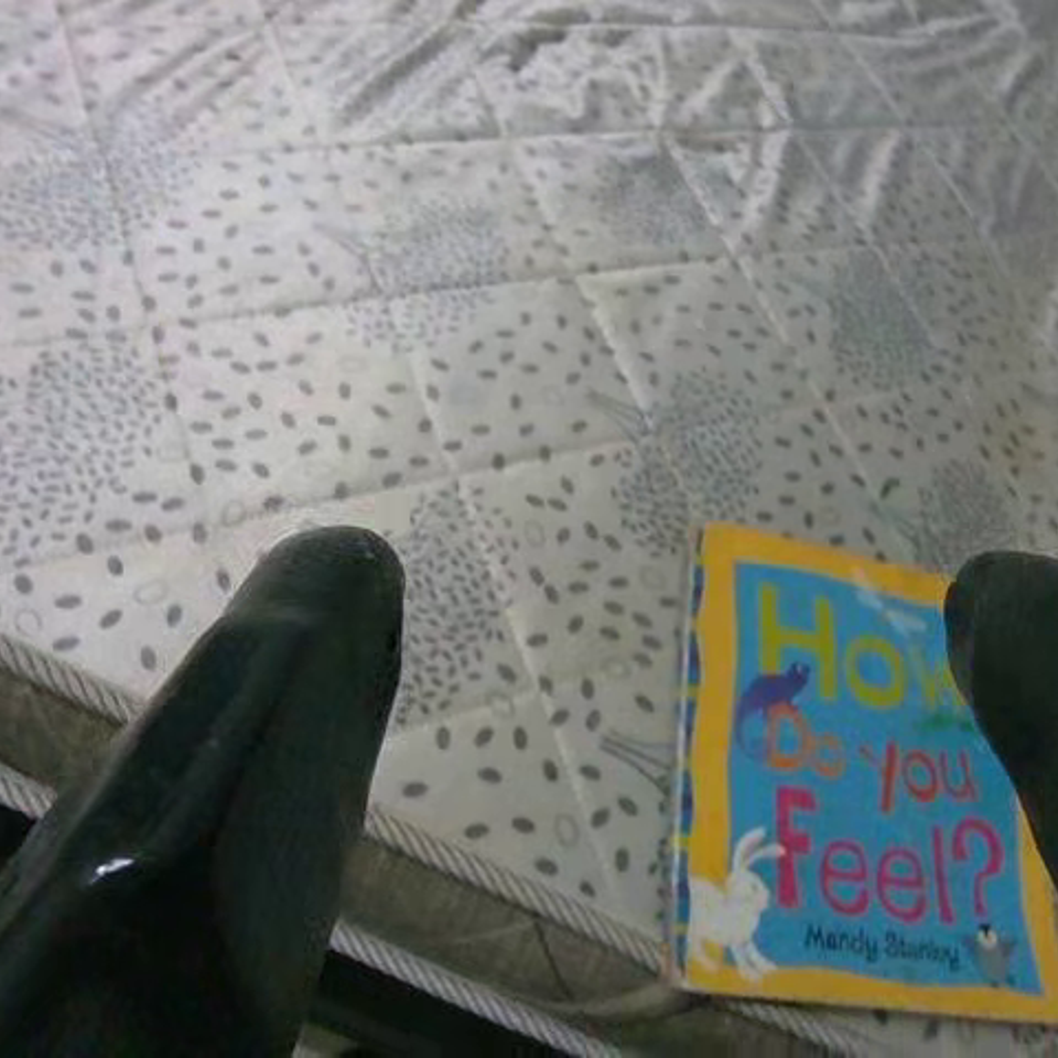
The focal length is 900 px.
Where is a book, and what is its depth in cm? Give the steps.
Pixel: (858, 865)
Endpoints: (862, 1005), (895, 565)
Apparent size = sqrt((895 - 862)**2 + (1005 - 565)**2) = 441 px
Real size ~ 19.0 cm
Distance from the camera = focal length * real size / apparent size = 900 * 19.0 / 441 = 38.8 cm
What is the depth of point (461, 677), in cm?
35.1
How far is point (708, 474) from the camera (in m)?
0.429
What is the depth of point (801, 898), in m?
0.342
